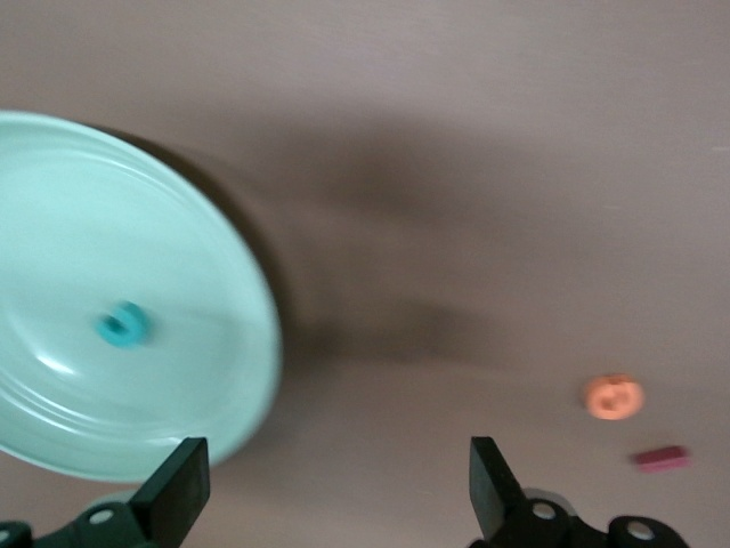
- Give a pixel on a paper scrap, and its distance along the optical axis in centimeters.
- not visible
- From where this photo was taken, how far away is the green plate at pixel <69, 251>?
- 21.9 cm
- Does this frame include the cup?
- nope
